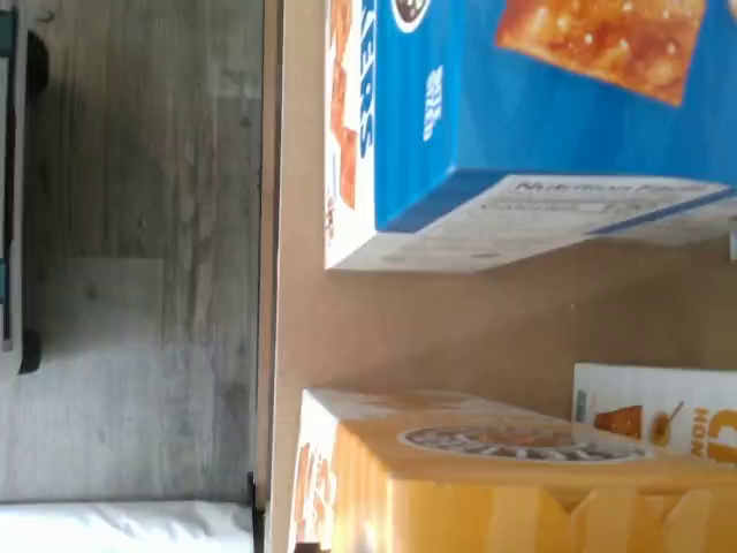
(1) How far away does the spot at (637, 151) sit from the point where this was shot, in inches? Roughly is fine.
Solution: 5
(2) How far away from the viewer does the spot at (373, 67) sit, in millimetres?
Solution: 200
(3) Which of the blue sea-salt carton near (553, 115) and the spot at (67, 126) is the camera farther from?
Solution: spot at (67, 126)
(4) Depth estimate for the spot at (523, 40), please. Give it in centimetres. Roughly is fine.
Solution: 12
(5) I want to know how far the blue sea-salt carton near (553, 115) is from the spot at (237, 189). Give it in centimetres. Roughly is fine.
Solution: 95
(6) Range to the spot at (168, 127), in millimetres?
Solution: 1019
